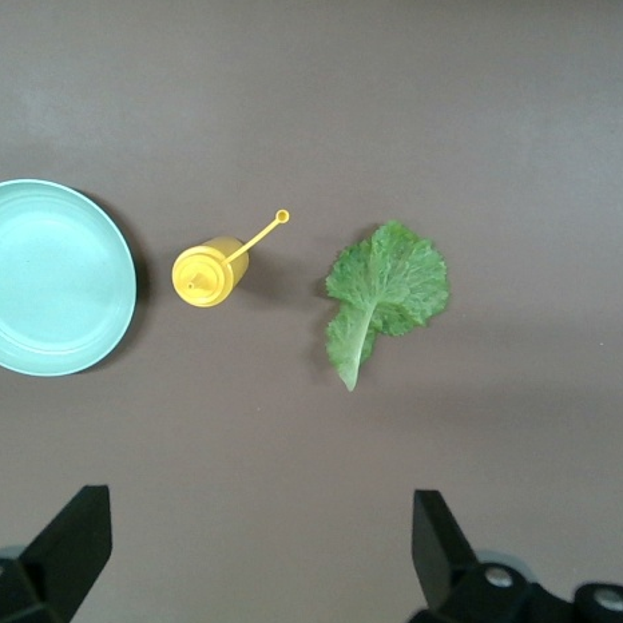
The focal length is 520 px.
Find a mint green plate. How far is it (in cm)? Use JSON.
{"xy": [38, 276], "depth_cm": 53.4}
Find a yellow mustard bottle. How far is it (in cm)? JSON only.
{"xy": [209, 270], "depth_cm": 38.7}
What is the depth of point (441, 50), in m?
0.497
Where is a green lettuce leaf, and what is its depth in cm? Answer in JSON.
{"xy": [385, 289], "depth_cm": 52.3}
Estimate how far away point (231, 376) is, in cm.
56.4
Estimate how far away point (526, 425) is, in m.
0.578
